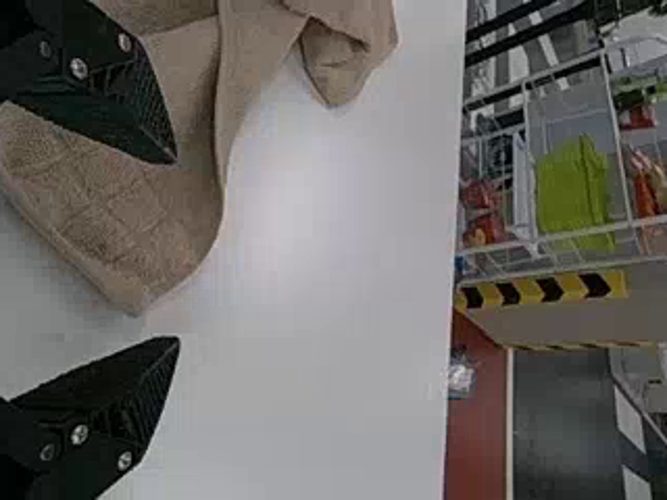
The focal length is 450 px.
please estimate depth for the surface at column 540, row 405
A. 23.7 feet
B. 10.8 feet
B
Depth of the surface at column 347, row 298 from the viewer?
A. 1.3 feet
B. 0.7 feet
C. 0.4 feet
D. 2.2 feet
A
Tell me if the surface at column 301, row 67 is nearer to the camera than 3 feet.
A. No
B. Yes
B
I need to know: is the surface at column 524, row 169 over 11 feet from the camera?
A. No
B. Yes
A
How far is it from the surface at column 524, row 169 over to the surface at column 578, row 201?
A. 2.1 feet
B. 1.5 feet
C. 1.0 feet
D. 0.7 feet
A
